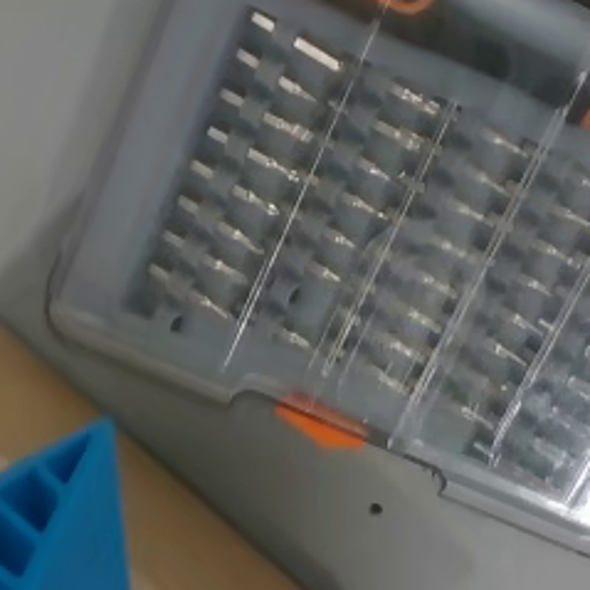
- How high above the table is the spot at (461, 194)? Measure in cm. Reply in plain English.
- Relative to the table, the height of the spot at (461, 194) is 1.9 cm.
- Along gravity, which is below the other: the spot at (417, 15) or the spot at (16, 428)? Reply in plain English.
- The one that's lower is the spot at (417, 15).
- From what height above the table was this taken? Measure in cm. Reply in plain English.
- The camera is 38.9 cm above the table.
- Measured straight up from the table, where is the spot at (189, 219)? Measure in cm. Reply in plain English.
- Relative to the table, the height of the spot at (189, 219) is 1.6 cm.
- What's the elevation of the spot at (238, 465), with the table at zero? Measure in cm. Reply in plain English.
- Relative to the table, the height of the spot at (238, 465) is 0.0 cm.
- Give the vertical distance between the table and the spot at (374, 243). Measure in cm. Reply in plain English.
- Relative to the table, the height of the spot at (374, 243) is 1.8 cm.
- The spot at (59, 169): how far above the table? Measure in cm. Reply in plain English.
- Relative to the table, the height of the spot at (59, 169) is 0.0 cm.
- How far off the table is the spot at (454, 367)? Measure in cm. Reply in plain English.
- Measured up from the table, the spot at (454, 367) is at 2.0 cm.
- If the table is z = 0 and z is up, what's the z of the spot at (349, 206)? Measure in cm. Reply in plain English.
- Measured up from the table, the spot at (349, 206) is at 1.8 cm.
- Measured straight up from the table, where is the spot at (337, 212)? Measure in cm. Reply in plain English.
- Relative to the table, the height of the spot at (337, 212) is 1.8 cm.
